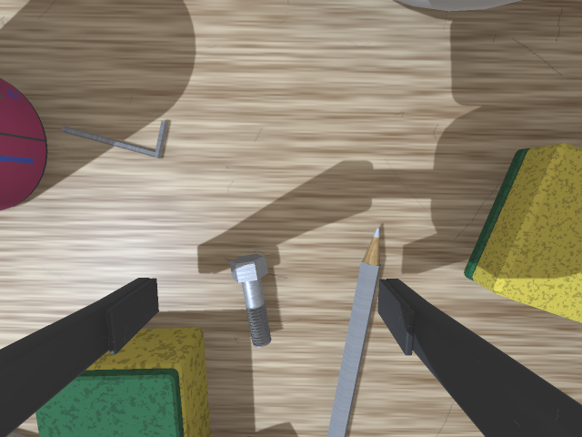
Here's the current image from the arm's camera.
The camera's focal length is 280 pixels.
How far off is pixel x=211, y=342 from the pencil at pixel x=356, y=339 (centimetres)? Number only.
Answer:
7.7
How far off is the sponge at pixel x=136, y=391 from the hex key at pixel x=123, y=144 (centimetres)? Number only.
Answer:
10.9
How far off is the bolt at pixel x=254, y=295 from pixel x=240, y=194 (centimetres)? Number only.
Answer:
5.0
How far off is pixel x=188, y=260 from pixel x=13, y=22 (centimetres)? Number only.
Answer:
13.8
